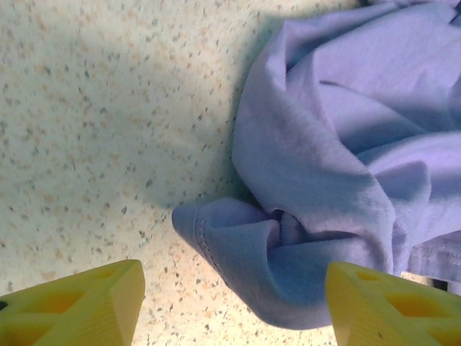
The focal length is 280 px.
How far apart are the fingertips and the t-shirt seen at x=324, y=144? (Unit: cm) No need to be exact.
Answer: 8
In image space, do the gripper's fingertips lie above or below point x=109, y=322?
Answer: above
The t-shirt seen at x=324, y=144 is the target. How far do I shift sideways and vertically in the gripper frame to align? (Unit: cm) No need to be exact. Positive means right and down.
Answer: (4, -2)
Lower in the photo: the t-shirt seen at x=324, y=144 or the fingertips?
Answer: the fingertips
